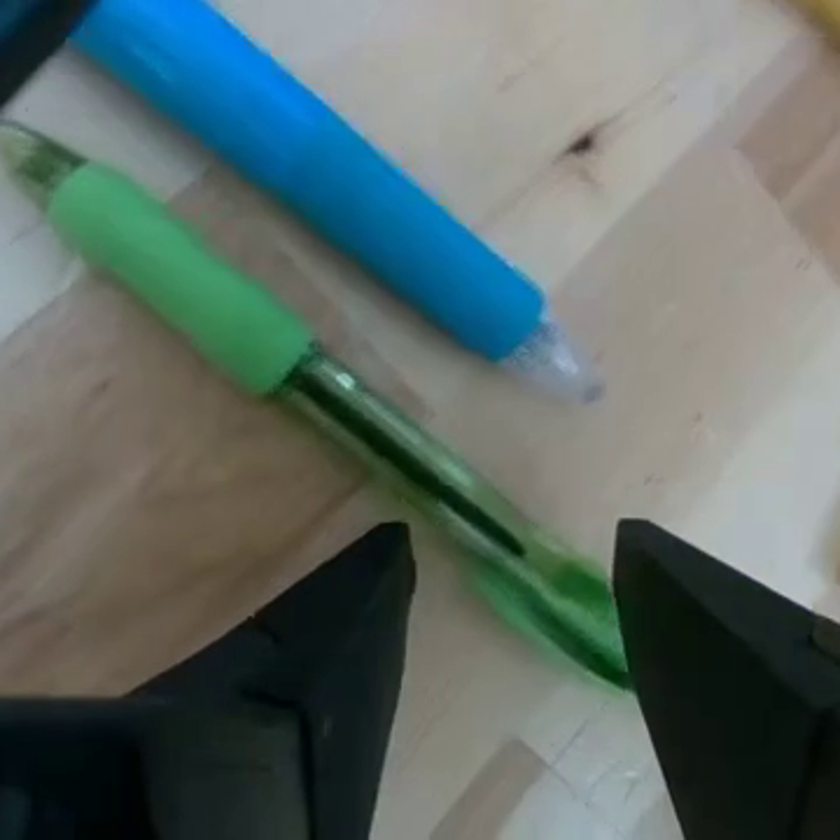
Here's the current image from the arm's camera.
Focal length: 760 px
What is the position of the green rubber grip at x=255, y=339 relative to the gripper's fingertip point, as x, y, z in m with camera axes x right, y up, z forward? (-0.032, 0.029, -0.022)
